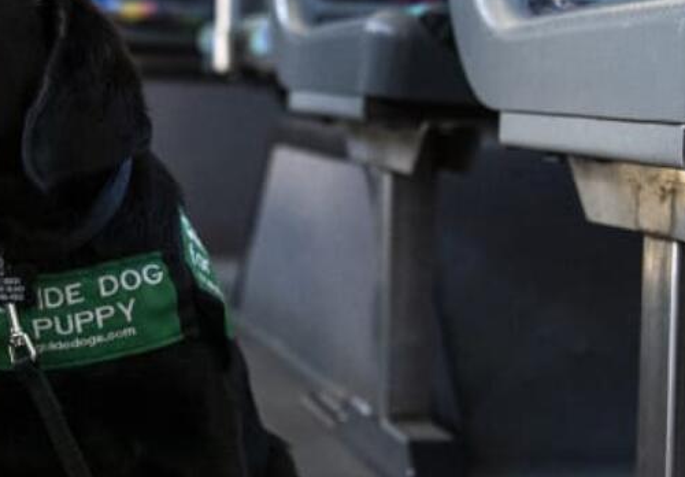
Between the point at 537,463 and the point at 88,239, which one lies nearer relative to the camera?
the point at 88,239

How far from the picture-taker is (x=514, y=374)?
8.24ft

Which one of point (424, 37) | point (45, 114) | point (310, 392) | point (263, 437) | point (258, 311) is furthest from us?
point (258, 311)

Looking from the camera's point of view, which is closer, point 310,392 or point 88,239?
point 88,239

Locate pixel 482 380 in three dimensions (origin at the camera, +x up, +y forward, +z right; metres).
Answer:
(-0.21, 2.50, 0.21)

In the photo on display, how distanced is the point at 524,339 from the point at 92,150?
1.33 m

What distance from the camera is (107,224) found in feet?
4.62

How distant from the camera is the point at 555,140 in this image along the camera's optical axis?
5.09 ft

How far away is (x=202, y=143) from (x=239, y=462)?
3610mm

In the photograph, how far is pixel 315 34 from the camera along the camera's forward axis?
2.52m

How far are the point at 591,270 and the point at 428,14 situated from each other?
572mm

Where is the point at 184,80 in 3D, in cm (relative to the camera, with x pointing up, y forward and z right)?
(49, 512, -49)

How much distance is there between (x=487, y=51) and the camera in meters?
1.69

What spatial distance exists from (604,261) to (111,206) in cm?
133

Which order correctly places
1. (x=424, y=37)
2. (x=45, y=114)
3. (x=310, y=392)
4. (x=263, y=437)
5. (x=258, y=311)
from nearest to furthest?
(x=45, y=114), (x=263, y=437), (x=424, y=37), (x=310, y=392), (x=258, y=311)

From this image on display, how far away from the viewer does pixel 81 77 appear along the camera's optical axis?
133 centimetres

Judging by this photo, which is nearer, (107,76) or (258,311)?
(107,76)

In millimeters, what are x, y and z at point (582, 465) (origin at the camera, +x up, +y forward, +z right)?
(-333, 2467, 351)

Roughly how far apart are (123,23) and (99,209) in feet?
14.6

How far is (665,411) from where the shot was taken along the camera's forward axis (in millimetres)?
1511

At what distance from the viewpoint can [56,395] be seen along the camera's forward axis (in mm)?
1383

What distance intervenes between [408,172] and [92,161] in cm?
109

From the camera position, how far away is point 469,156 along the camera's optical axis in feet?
7.76
